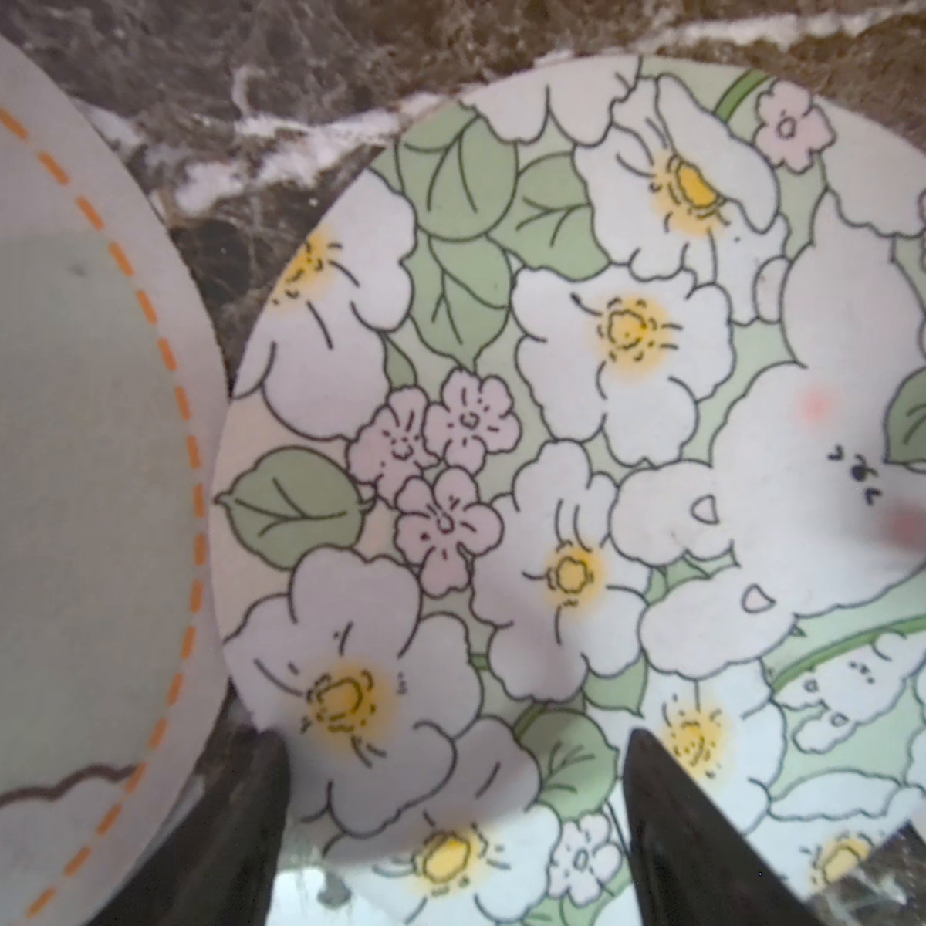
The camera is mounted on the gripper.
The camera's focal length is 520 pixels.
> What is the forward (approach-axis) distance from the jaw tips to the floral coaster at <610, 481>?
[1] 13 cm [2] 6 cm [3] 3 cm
[3]
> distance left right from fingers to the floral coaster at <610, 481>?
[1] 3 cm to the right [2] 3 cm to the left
[1]
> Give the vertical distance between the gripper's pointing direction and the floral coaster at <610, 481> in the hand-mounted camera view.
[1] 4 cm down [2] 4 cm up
[2]
